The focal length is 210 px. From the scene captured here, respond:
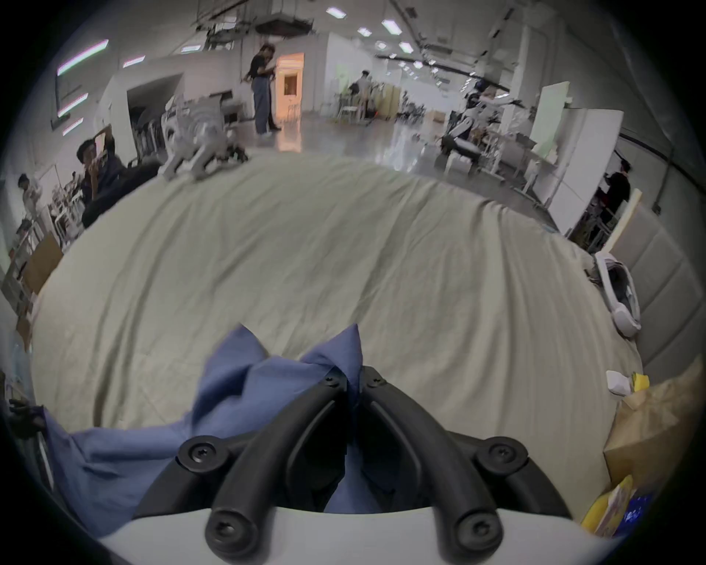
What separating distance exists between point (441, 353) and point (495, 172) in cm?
372.4

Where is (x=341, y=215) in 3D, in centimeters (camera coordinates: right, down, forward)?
(-2.2, -12.5, 37.4)

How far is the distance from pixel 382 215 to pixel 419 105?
6.381 metres

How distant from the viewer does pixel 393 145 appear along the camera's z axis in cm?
300.8

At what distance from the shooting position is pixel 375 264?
0.975 feet

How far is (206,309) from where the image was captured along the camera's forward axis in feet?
0.729

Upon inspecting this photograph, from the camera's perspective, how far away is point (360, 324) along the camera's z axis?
23.2 centimetres

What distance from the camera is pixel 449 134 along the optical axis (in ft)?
9.042

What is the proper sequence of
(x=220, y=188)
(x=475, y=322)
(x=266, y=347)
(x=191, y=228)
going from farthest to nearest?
(x=220, y=188) > (x=191, y=228) > (x=475, y=322) > (x=266, y=347)

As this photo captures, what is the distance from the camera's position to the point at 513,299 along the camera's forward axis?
27.7cm

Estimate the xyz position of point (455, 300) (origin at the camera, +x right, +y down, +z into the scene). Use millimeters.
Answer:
(140, 24, 266)

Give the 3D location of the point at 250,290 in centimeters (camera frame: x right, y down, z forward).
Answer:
(-13.1, 0.9, 24.8)

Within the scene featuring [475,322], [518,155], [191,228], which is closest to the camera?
[475,322]

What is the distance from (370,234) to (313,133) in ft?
13.572

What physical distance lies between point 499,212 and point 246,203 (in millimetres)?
665

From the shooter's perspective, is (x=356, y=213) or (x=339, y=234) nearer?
(x=339, y=234)

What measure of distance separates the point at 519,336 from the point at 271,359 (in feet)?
1.047

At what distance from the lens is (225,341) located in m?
0.199

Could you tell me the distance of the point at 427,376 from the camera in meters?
0.197

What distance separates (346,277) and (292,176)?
382 mm

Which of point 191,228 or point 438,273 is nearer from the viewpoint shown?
point 438,273

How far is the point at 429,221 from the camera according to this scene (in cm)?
39.2
